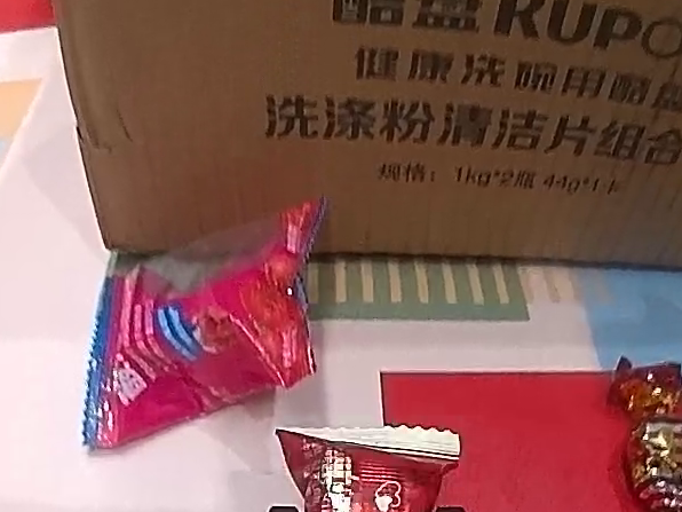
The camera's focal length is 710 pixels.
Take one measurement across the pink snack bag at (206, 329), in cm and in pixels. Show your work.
True span ~ 4.2 cm
Endpoints: (178, 249), (232, 403)
Apparent span = sqrt((232 - 178)**2 + (403 - 249)**2) = 163 px
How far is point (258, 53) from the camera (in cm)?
15.5
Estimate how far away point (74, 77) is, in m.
0.16
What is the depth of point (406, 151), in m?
0.18
